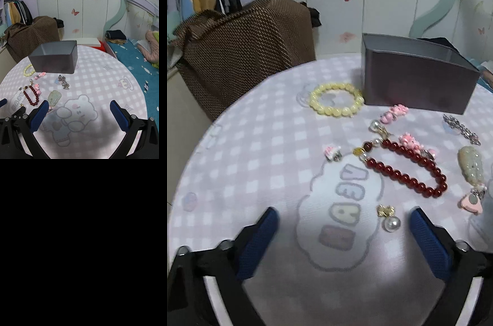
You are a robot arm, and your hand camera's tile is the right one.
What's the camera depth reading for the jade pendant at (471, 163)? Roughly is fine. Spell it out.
Thirteen centimetres.

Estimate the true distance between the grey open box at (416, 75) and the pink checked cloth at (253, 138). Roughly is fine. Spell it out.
Nineteen centimetres.

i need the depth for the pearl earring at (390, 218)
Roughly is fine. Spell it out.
Eleven centimetres.

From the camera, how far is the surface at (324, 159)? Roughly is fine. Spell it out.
Fifteen centimetres.

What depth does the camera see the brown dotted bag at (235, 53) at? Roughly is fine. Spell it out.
Forty-six centimetres.

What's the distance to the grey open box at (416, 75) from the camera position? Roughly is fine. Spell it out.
Fifteen centimetres.

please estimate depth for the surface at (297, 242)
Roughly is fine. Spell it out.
Eleven centimetres.

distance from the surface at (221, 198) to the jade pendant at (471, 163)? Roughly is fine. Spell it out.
Twenty-four centimetres.

